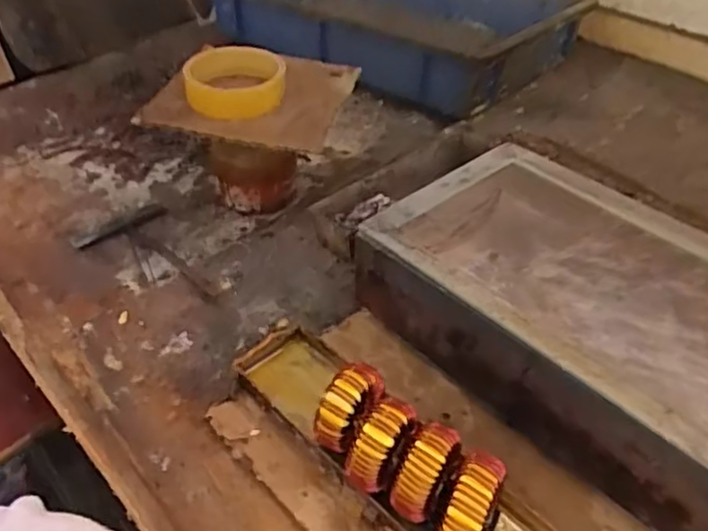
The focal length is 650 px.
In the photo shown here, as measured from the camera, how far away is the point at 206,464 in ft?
1.31

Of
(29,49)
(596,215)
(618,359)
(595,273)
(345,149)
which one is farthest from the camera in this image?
(29,49)

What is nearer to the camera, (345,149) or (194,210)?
(194,210)

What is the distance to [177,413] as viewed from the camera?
42.6 centimetres

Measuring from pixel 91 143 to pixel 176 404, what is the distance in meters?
0.41

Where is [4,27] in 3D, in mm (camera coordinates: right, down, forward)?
(-585, -399, 1048)

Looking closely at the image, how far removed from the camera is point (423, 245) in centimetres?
42.9

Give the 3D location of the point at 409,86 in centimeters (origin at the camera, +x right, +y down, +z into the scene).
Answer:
(6.4, -20.7, 75.3)

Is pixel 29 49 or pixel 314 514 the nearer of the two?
pixel 314 514

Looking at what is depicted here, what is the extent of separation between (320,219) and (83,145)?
386 millimetres

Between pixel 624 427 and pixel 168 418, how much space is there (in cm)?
27.5

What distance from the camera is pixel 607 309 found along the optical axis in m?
0.39

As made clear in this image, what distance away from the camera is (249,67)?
1.920ft

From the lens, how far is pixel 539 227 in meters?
0.44

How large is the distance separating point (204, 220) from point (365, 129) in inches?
8.99

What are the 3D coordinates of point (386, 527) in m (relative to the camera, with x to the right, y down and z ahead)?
(0.017, 0.144, 0.357)

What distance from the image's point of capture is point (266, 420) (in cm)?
42.2

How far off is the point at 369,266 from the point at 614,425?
0.602 ft

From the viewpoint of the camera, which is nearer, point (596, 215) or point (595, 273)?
point (595, 273)

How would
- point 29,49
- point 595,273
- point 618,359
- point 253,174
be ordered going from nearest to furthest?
1. point 618,359
2. point 595,273
3. point 253,174
4. point 29,49

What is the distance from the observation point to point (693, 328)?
0.38 meters

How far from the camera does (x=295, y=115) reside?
53.7 cm

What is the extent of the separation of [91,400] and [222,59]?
32.3 cm
